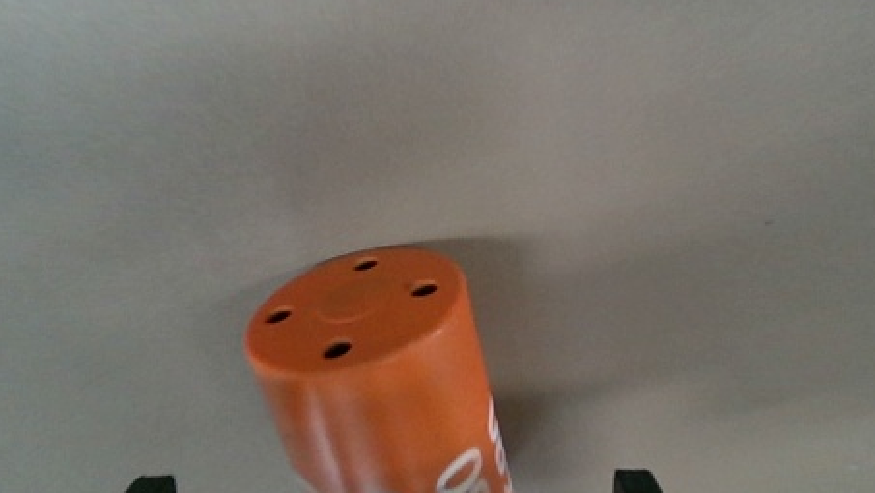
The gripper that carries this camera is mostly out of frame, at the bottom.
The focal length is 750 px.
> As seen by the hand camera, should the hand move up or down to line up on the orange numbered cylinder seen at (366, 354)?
up
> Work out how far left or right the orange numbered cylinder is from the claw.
0.004 m to the left
